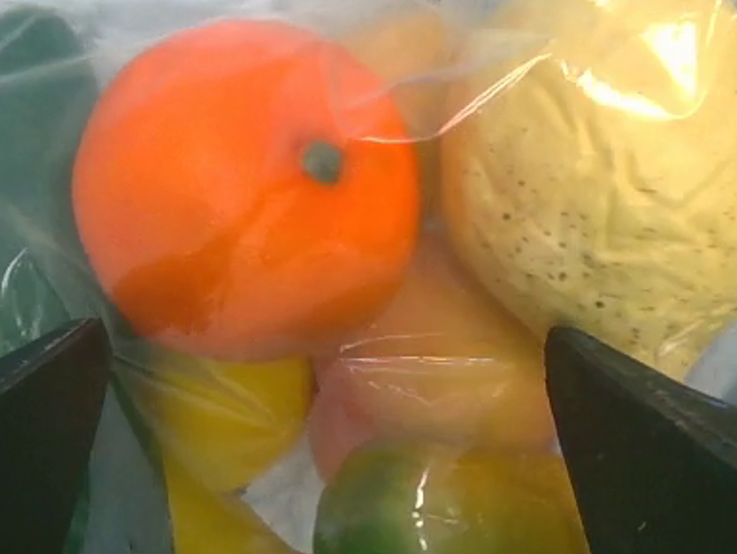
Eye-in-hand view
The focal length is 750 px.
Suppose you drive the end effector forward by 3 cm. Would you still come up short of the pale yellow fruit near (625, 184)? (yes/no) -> No.
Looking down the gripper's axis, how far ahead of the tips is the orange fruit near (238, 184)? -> 1.8 cm.
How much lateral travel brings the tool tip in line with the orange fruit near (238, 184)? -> Left by 1.6 cm.
